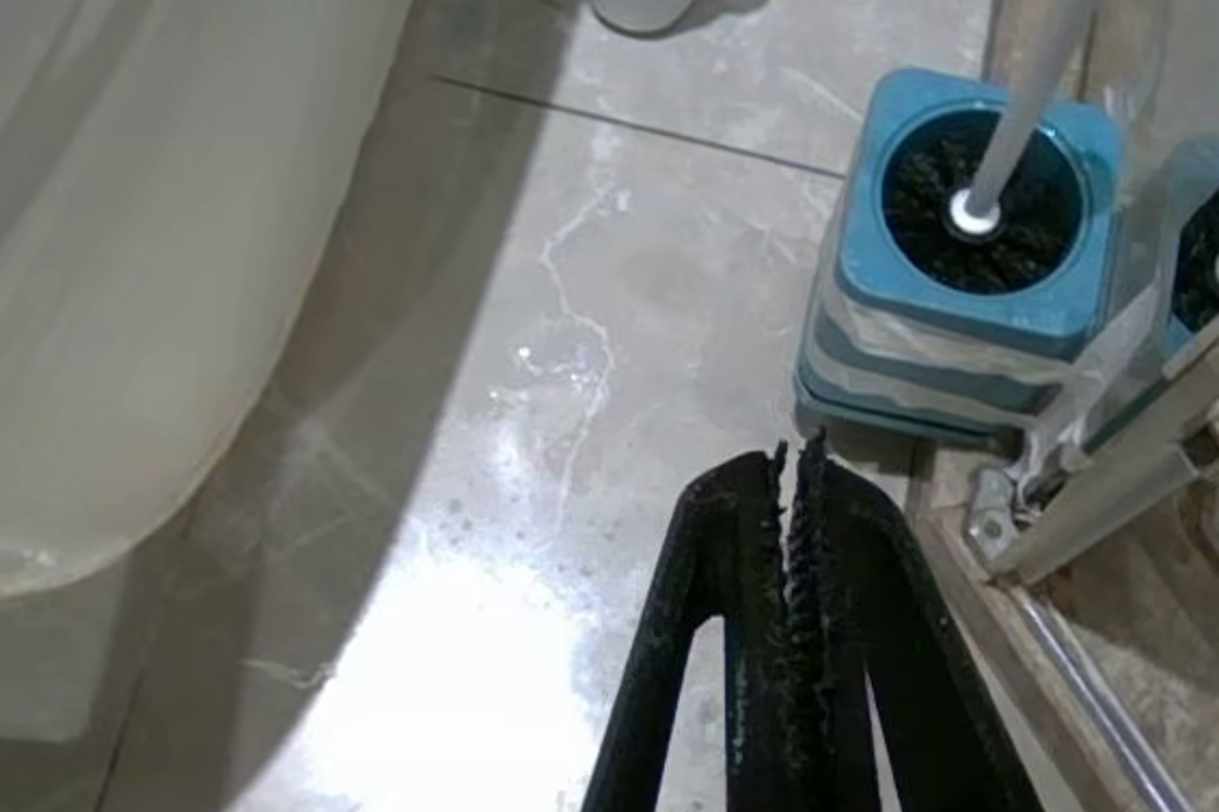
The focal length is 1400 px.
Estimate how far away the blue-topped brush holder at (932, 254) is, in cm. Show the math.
Actual size: about 10.5 cm
Endpoints: (831, 235), (1105, 288)
Size in the image = sqrt((1105 - 831)^2 + (288 - 235)^2) = 279 px
Distance = focal length * actual size / size in the image = 1400 * 10.5 / 279 = 52.7 cm
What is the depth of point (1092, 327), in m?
0.524
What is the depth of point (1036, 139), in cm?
54.6
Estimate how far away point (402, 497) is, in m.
0.676
